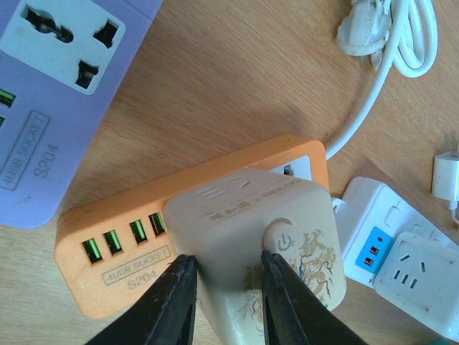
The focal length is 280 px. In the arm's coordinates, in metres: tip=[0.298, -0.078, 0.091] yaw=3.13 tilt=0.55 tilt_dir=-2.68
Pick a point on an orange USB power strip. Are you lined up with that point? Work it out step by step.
Orange USB power strip: at (107, 255)
Where the gripper would land: (229, 270)
Gap right in the picture ≈ -0.034 m
Gap up in the picture ≈ -0.013 m (measured parallel to the ground, though from here the point appears above the landing spot)
Picture right, in the arm's axes = (cos(yaw), sin(yaw)) = (cos(3.13), sin(3.13)) = (-1.000, 0.012)
Picture up, in the arm's axes = (-sin(yaw), cos(yaw)) = (-0.012, -1.000)
Move = gap right * picture right + gap up * picture up = -0.034 * (-1.000, 0.012) + (-0.013) * (-0.012, -1.000) = (0.034, 0.013) m
Target = tip + move = (0.298, -0.078) + (0.034, 0.013) = (0.332, -0.065) m
Distance to move = sqrt(0.034^2 + 0.013^2) = 0.036 m
Lined up (within 0.02 m)? 0.036 >= 0.02, so no
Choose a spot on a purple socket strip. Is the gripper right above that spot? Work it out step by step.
Purple socket strip: at (57, 93)
Where the gripper would land: (229, 270)
Gap right in the picture ≈ -0.047 m
Gap up in the picture ≈ 0.059 m
Picture right, in the arm's axes = (cos(yaw), sin(yaw)) = (cos(3.13), sin(3.13)) = (-1.000, 0.012)
Picture up, in the arm's axes = (-sin(yaw), cos(yaw)) = (-0.012, -1.000)
Move = gap right * picture right + gap up * picture up = -0.047 * (-1.000, 0.012) + 0.059 * (-0.012, -1.000) = (0.046, -0.060) m
Target = tip + move = (0.298, -0.078) + (0.046, -0.060) = (0.344, -0.138) m
Distance to move = sqrt(0.046^2 + (-0.060)^2) = 0.076 m
Lined up (within 0.02 m)? 0.076 >= 0.02, so no
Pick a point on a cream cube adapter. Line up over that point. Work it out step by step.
Cream cube adapter: at (244, 223)
Where the gripper would land: (229, 270)
Gap right in the picture ≈ 0.005 m
Gap up in the picture ≈ 0.017 m
Picture right, in the arm's axes = (cos(yaw), sin(yaw)) = (cos(3.13), sin(3.13)) = (-1.000, 0.012)
Picture up, in the arm's axes = (-sin(yaw), cos(yaw)) = (-0.012, -1.000)
Move = gap right * picture right + gap up * picture up = 0.005 * (-1.000, 0.012) + 0.017 * (-0.012, -1.000) = (-0.005, -0.017) m
Target = tip + move = (0.298, -0.078) + (-0.005, -0.017) = (0.293, -0.095) m
Distance to move = sqrt((-0.005)^2 + (-0.017)^2) = 0.018 m
Lined up to begin with (within 0.02 m)? 0.018 < 0.02, so yes
